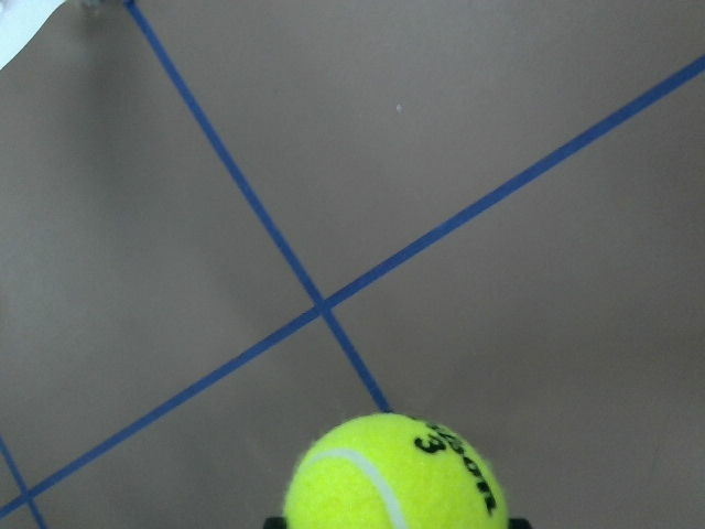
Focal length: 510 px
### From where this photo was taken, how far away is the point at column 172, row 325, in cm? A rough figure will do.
approximately 49 centimetres

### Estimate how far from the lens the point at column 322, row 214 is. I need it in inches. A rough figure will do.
approximately 18 inches

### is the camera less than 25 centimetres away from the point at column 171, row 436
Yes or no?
no

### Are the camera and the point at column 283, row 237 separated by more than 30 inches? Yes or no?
no

